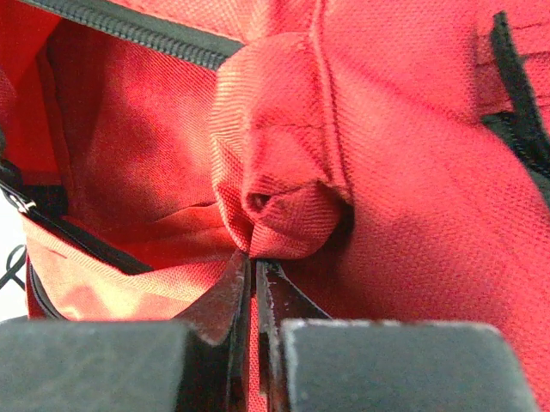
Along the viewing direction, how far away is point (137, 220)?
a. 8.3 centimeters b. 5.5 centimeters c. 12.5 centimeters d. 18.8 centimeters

d.

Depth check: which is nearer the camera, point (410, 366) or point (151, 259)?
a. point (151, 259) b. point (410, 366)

b.

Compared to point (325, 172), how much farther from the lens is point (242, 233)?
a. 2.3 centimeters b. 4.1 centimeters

a.

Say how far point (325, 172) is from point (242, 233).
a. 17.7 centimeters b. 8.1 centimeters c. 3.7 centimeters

c.

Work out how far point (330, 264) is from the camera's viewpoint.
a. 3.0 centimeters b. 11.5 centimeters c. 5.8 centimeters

b.

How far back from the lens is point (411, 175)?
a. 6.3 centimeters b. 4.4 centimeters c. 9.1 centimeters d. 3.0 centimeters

c.

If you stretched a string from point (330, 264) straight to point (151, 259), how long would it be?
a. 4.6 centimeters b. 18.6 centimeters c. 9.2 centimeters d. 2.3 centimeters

c.

